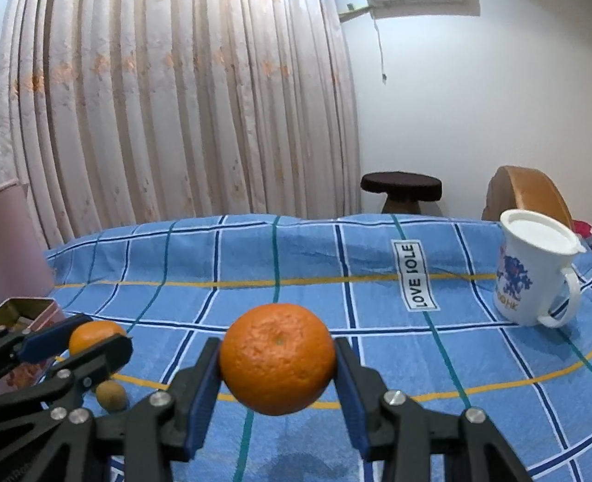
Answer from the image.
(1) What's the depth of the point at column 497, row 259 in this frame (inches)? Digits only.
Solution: 11
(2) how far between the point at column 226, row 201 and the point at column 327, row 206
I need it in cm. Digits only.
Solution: 100
